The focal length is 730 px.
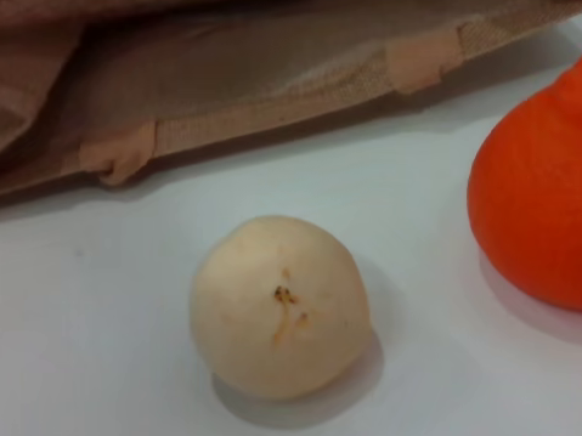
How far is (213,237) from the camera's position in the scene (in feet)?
1.056

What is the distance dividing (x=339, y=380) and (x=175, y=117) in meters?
0.178

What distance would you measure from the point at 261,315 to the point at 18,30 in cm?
25.2

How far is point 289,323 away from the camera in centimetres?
21.6

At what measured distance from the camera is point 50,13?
386 millimetres

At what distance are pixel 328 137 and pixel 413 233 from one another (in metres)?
0.087

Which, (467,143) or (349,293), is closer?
(349,293)

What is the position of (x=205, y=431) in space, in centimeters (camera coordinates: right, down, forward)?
(-2.8, 7.0, 24.3)

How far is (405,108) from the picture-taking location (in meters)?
0.380

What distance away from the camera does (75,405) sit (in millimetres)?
260

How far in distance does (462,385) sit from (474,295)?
0.137 feet

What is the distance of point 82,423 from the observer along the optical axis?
0.832 feet

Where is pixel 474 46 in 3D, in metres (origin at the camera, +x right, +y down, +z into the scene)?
(0.087, -0.081, 0.346)

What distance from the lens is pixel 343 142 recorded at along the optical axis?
364mm

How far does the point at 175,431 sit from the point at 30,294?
4.06 inches

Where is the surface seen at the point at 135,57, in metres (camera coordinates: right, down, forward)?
(-0.089, -0.092, 0.424)

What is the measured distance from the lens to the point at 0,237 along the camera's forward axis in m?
0.345

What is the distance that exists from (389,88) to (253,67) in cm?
8.3

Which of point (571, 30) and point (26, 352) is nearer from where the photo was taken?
point (26, 352)

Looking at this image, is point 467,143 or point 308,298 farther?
point 467,143

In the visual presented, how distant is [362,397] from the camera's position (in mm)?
244
